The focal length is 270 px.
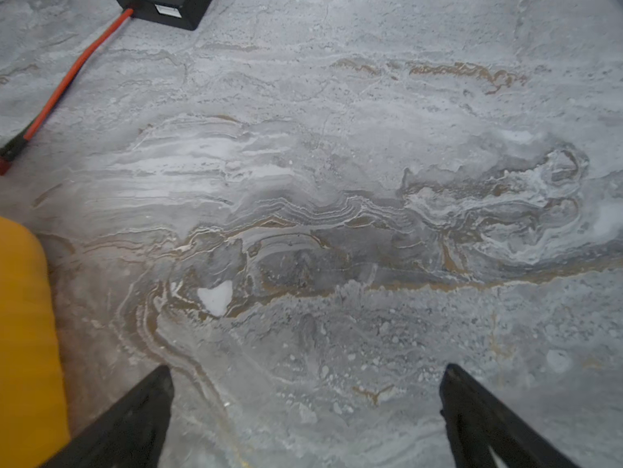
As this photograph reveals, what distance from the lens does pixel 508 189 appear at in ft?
0.547

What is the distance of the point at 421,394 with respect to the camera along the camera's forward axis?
0.145 metres

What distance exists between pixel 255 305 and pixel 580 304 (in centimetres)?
18.0

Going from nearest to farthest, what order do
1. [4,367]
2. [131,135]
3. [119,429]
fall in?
[119,429]
[4,367]
[131,135]

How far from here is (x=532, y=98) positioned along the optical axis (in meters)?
0.176

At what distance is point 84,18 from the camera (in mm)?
233

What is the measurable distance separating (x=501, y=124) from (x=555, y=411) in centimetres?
15.2

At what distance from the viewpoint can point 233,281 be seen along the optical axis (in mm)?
167

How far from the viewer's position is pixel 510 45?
0.612 ft

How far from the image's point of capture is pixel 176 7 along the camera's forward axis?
0.201m

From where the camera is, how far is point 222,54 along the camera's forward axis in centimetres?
20.7

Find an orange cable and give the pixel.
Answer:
(77, 67)

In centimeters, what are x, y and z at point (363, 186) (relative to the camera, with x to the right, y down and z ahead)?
(3.3, -2.9, 17.3)

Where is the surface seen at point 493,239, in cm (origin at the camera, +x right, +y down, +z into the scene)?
(10.8, 0.3, 16.2)

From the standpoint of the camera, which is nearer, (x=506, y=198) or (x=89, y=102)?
(x=506, y=198)

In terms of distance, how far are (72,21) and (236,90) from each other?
0.176 m

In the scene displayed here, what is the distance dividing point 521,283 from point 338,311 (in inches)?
4.09

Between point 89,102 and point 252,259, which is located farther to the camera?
point 89,102
